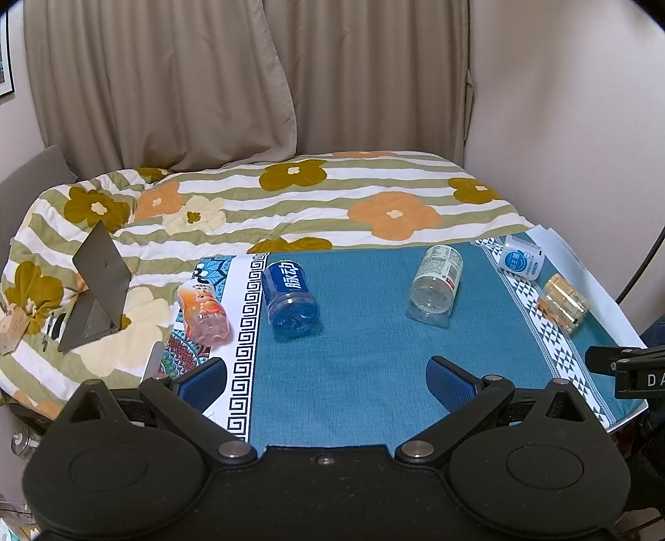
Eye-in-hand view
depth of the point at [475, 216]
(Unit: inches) 34.3 inches
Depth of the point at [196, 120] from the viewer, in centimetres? 118.5 centimetres
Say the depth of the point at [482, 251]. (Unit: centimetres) 50.4 centimetres
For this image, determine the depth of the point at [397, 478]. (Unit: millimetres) 52 millimetres
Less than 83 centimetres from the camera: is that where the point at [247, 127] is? No
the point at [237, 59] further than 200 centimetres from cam No
